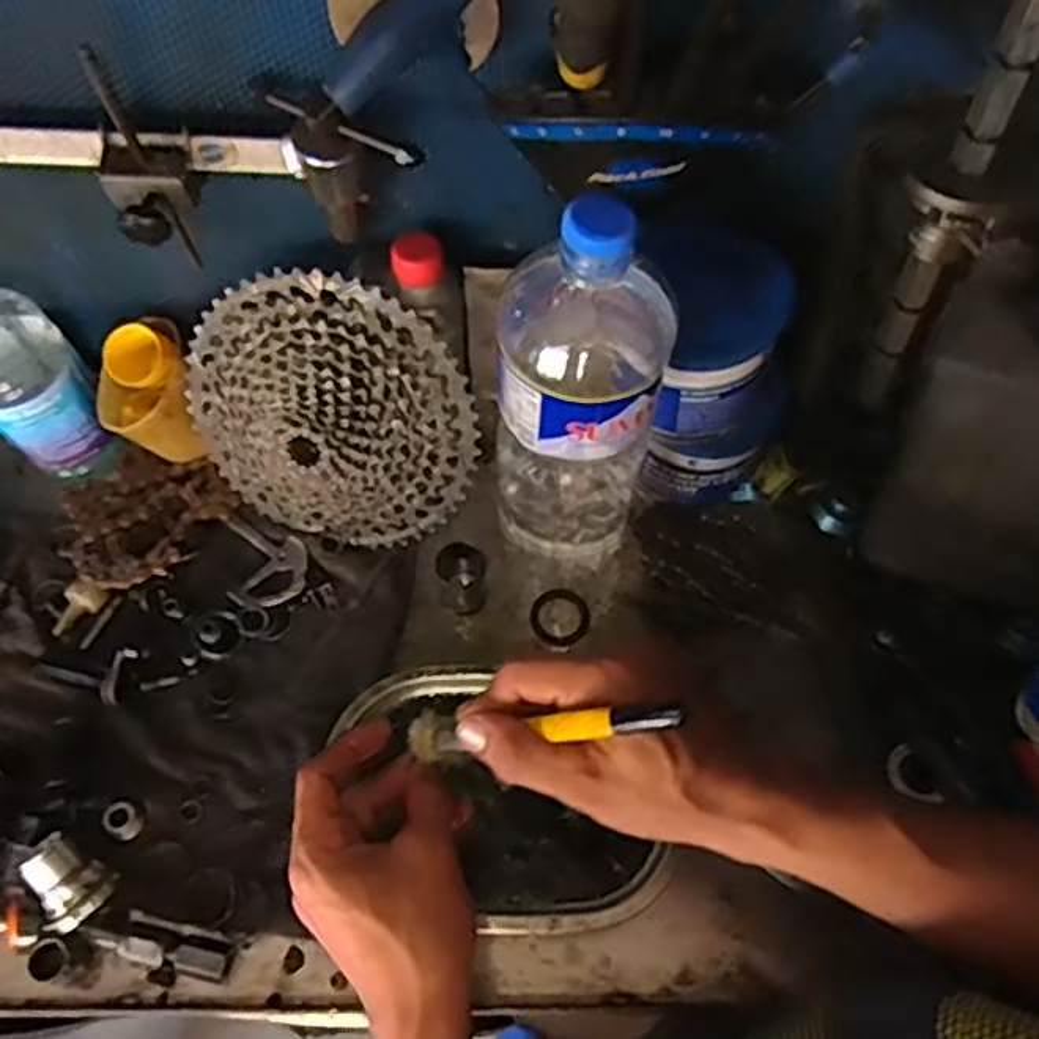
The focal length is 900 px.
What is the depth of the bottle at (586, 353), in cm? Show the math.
Endpoints: (621, 200), (526, 546)
Real size ~ 20.1 cm
Size in the image = sqrt((621 - 526)**2 + (546 - 200)**2) = 359 px
Depth = focal length * real size / size in the image = 900 * 20.1 / 359 = 50.4 cm
